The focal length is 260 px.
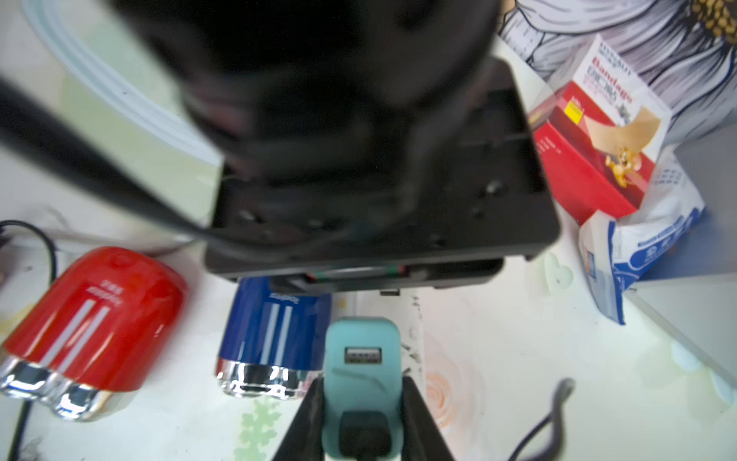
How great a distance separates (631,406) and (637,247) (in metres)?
0.133

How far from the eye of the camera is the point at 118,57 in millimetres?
173

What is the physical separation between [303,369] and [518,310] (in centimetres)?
17.8

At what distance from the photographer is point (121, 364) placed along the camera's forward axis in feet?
0.386

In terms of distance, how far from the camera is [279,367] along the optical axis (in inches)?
5.10

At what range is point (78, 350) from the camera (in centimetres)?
11.1

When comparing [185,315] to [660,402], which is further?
[660,402]

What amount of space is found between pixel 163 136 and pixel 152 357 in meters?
0.129

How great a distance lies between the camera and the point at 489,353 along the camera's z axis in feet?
0.651

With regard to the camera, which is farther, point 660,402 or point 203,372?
point 660,402

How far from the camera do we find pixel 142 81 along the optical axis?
0.174m

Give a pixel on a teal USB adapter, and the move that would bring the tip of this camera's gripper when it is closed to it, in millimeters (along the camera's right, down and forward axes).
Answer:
[359, 331], offset (-1, -25, -18)

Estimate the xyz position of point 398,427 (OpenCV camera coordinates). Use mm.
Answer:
(10, 47, 70)

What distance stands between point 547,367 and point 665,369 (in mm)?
140

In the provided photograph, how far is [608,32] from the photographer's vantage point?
0.827ft

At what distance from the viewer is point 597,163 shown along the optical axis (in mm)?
205

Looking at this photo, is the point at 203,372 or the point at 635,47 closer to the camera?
the point at 203,372

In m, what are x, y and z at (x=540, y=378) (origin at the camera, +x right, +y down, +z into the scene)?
(0.143, 0.102, 0.206)
